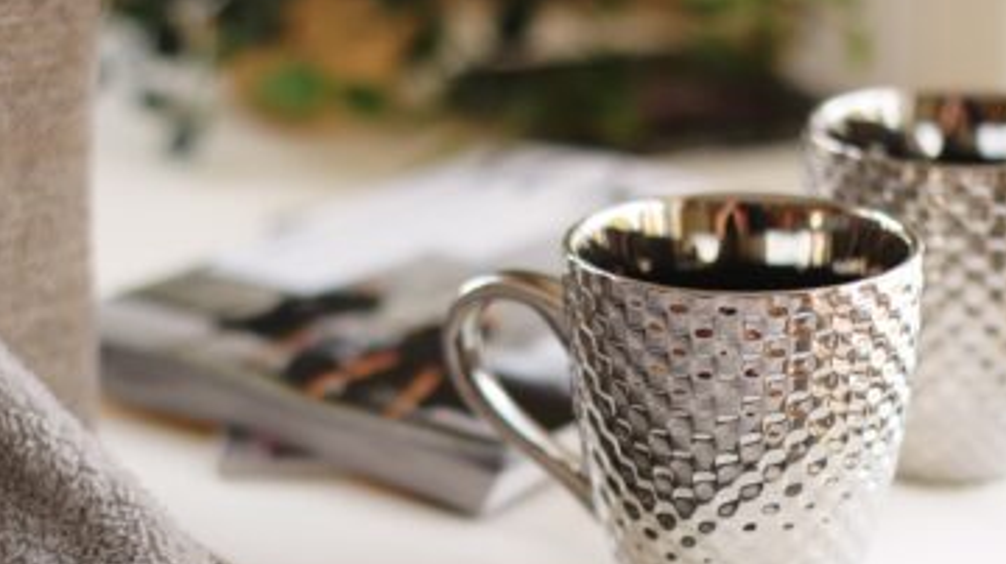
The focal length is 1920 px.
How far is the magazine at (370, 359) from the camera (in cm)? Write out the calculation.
Edges: (105, 388), (675, 178)
True size: about 21.7 cm
Apparent size = sqrt((675 - 105)^2 + (388 - 178)^2) = 607 px
Depth = focal length * true size / apparent size = 1920 * 21.7 / 607 = 68.6 cm
